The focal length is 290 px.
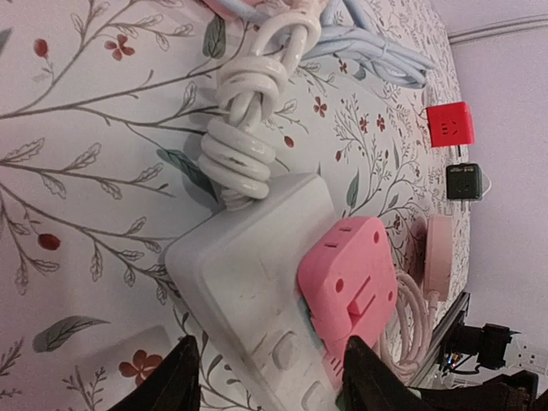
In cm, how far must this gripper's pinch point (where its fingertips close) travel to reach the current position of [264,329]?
1.4

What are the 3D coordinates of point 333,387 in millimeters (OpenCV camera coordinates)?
(35, 105, 140)

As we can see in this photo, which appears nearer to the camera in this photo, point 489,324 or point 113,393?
point 113,393

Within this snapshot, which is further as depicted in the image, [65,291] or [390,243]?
[390,243]

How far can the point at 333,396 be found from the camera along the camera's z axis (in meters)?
0.140

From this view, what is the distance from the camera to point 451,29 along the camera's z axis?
630 mm

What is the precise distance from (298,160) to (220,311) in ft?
0.335

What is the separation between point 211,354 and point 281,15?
154mm

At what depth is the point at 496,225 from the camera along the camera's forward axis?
60.3 cm

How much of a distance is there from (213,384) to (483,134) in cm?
83.1

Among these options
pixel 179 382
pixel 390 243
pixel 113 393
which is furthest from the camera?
pixel 390 243

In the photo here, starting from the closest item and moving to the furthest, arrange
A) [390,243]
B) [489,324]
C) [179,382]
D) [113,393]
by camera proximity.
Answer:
[179,382]
[113,393]
[390,243]
[489,324]

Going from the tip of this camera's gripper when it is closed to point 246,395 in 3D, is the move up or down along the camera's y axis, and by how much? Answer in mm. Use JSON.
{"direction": "down", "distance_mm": 54}

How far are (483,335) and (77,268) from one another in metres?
0.658

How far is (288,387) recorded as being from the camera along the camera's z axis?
0.377 feet

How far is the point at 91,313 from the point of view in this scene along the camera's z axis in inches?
3.50

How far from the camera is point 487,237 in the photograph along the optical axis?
0.618m

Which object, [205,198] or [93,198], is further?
[205,198]

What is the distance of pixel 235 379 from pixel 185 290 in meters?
0.070

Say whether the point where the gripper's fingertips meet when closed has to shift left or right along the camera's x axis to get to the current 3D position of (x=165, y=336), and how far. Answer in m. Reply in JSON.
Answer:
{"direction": "left", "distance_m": 0.045}

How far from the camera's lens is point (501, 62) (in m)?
0.573

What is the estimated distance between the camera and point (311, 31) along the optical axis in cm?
10.9

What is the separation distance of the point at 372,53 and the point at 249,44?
0.083m

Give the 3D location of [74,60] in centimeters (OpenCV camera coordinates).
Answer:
(-7.5, -5.4, 8.5)

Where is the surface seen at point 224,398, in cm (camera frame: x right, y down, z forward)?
(-2.4, 10.3, 12.7)

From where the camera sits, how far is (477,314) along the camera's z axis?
62.3 centimetres

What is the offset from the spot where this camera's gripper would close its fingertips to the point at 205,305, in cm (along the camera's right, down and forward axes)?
(-2.3, -1.7, 0.1)
